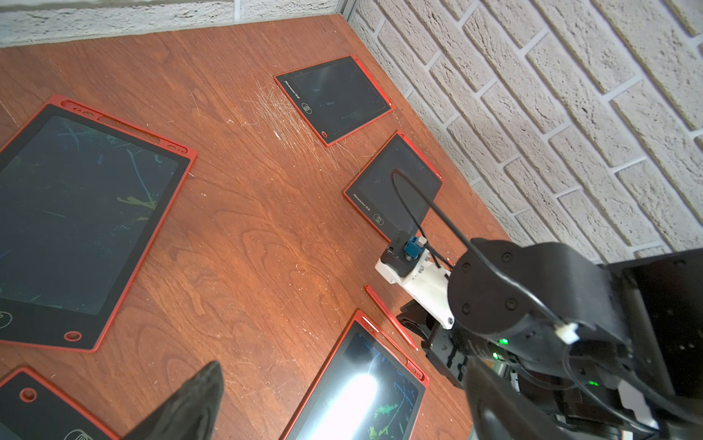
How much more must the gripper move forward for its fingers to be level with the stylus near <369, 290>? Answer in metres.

0.21 metres.

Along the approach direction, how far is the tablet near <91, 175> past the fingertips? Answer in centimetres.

19 centimetres.

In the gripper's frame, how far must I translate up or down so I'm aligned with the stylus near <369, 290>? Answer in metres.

Down: 0.15 metres.

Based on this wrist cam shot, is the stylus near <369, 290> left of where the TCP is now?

No.

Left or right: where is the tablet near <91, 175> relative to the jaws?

Left.

